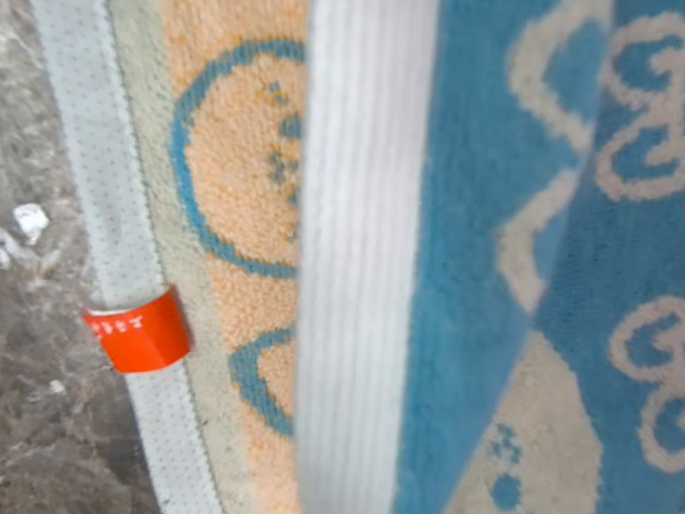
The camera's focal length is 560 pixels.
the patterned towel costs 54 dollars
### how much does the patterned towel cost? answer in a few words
54 dollars

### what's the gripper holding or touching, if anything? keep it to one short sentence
i can't see a gripper in this view, so i can't tell if it's holding anything.

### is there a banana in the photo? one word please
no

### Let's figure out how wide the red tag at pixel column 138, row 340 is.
20 mm

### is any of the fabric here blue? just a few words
yes, some is blue

